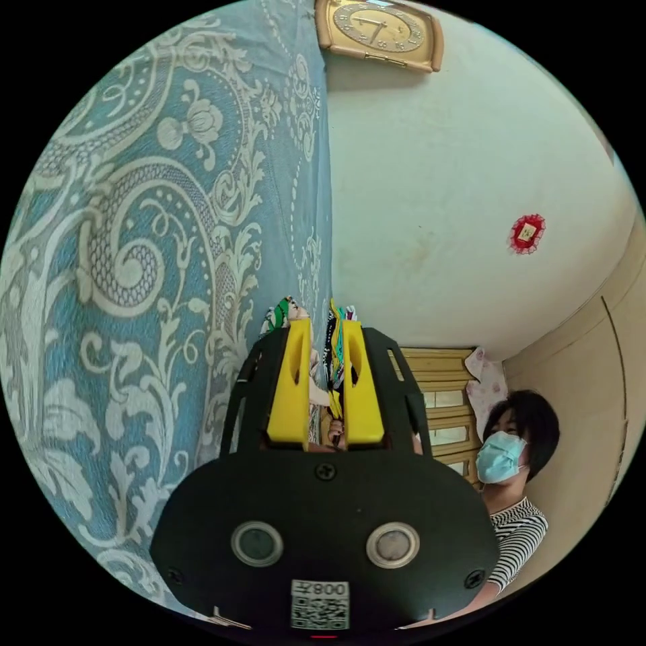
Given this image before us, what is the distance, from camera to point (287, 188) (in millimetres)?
265

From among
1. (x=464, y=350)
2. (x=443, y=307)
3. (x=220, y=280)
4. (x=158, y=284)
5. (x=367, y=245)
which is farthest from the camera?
(x=464, y=350)

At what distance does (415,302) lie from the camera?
1535mm

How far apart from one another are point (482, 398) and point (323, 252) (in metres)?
2.587

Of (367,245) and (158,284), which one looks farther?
(367,245)

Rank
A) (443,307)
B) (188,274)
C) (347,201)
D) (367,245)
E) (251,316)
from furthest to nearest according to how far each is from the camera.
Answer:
(443,307) → (367,245) → (347,201) → (251,316) → (188,274)

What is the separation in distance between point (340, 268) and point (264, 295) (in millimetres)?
1115

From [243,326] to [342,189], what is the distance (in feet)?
3.003

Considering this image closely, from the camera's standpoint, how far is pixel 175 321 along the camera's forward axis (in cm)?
9.6

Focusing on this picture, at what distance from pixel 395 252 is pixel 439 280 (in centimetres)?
46.5

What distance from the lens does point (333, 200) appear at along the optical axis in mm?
834

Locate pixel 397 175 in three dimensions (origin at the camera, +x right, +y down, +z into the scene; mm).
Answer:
(338, -727, 678)

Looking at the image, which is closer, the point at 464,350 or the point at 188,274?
the point at 188,274

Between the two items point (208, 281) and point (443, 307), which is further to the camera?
point (443, 307)

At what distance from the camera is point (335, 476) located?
0.151 feet

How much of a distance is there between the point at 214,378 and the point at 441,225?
1.245 metres

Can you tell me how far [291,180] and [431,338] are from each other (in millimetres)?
2282

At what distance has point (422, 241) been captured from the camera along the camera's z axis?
1.004m

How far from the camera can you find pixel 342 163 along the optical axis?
65.5cm

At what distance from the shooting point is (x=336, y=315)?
132.7 cm

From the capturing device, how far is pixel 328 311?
121.7cm

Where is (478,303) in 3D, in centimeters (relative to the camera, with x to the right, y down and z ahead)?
(143.0, -24.1, 142.6)

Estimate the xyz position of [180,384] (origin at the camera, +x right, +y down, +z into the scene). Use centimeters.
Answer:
(-9.5, 3.6, 9.9)
